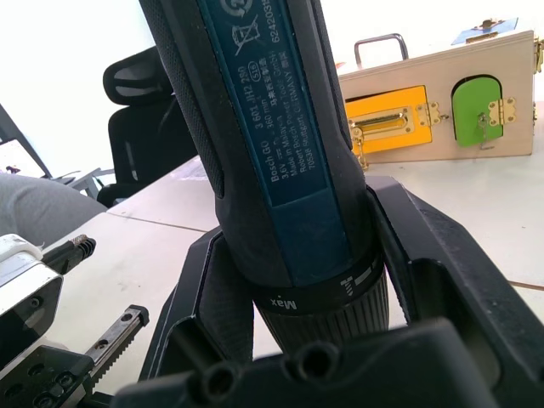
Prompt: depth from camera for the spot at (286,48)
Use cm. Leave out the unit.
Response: 6.1

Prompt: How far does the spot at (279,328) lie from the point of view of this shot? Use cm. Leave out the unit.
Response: 8.7

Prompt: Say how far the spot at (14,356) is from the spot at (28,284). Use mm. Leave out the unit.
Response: 42

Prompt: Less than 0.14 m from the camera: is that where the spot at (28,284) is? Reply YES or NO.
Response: YES

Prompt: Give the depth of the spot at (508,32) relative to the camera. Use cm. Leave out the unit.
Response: 30.8

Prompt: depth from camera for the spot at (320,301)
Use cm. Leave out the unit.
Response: 7.7

